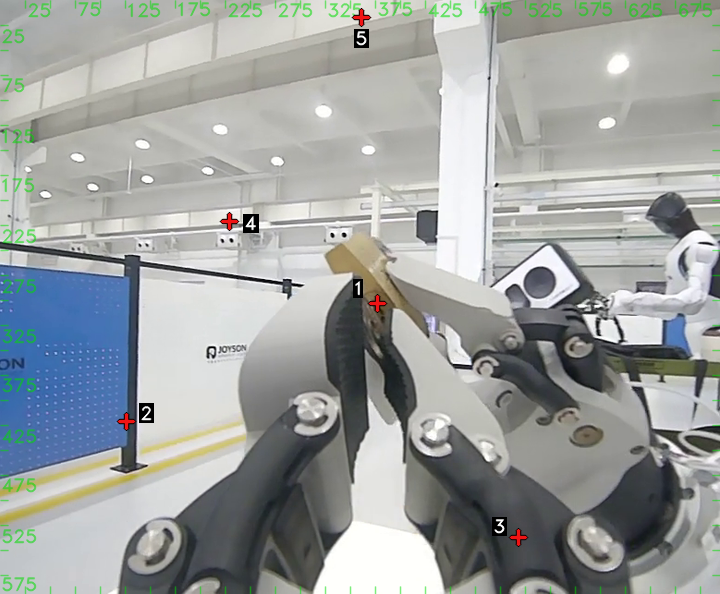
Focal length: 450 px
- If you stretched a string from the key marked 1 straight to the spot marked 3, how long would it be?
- 0.3 feet.
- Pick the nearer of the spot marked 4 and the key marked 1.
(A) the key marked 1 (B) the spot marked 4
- (A) the key marked 1
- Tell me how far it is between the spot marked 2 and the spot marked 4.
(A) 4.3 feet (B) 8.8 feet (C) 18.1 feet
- (C) 18.1 feet
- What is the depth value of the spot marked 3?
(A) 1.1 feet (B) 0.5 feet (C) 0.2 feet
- (C) 0.2 feet
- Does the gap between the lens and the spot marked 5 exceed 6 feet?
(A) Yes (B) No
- (A) Yes
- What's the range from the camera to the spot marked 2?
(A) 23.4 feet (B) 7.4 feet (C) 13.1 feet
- (B) 7.4 feet
